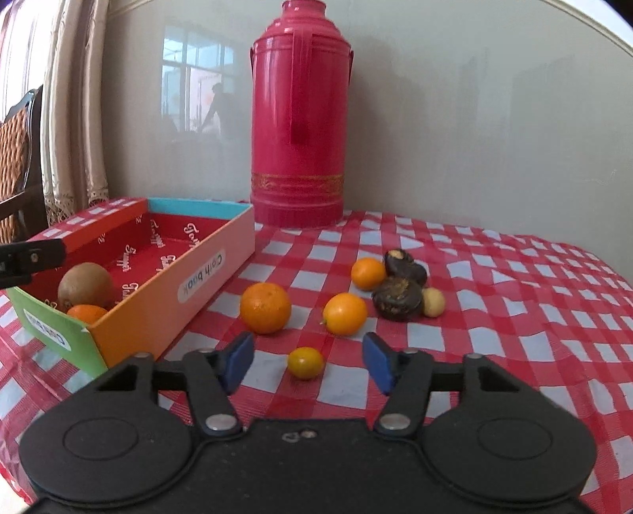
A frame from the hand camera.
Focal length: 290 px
The Euclidean distance from the dark fruits @ (397, 301) to the point at (194, 139) measures 532 mm.
Between the small kumquat @ (305, 363) and the big orange @ (265, 307), the one lying at greater depth is the big orange.
From the lens, the dark fruits @ (397, 301) are about 222 mm away.
From the look of it, the point at (194, 139) is 539 mm from the camera.
The point at (369, 164) sits 490 mm from the camera.
A string stretched from the small kumquat @ (305, 363) to the big orange @ (265, 307) would measure 51 mm.
